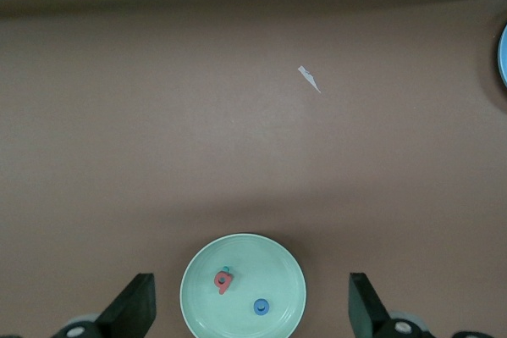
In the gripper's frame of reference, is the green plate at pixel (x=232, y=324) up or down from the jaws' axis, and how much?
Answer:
down by 24.5 cm
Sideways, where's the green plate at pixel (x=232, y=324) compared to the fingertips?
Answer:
left by 5.8 cm
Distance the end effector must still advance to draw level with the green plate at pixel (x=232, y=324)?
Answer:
35.2 cm
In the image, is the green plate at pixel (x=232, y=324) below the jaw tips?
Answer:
yes
